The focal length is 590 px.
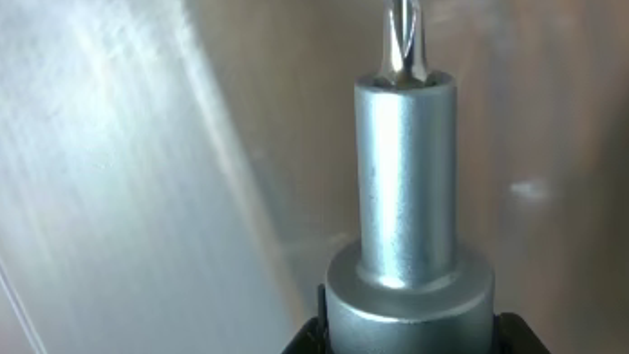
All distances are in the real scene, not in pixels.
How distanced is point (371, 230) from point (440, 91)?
0.02m

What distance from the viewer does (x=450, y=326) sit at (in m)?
0.07

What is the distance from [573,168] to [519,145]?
1.7cm

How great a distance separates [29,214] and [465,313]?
0.17 metres

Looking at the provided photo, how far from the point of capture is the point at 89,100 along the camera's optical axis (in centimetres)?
18.6

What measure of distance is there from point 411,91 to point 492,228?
11.1 centimetres

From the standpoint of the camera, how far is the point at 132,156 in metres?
0.19

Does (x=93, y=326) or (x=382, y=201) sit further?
(x=93, y=326)

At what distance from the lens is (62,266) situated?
7.88 inches

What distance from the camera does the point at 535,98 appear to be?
0.518ft

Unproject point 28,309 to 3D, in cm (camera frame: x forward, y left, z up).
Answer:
(20.6, 9.0, -4.2)

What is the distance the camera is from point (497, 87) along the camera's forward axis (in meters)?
0.16

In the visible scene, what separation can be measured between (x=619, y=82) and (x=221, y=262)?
0.425 feet

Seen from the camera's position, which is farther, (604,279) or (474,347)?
(604,279)

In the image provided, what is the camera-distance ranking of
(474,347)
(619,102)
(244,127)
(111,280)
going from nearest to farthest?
(474,347) → (619,102) → (244,127) → (111,280)

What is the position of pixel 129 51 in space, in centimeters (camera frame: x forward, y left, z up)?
(18.0, 5.3, 3.7)

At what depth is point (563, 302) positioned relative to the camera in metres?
0.17

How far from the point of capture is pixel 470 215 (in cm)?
16.9

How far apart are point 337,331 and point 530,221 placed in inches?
4.22

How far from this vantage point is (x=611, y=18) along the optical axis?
14.9cm

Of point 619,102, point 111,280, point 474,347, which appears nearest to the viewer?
point 474,347

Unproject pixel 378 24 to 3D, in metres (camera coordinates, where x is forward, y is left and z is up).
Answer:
(0.163, -0.018, 0.043)

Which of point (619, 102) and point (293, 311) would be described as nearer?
point (619, 102)
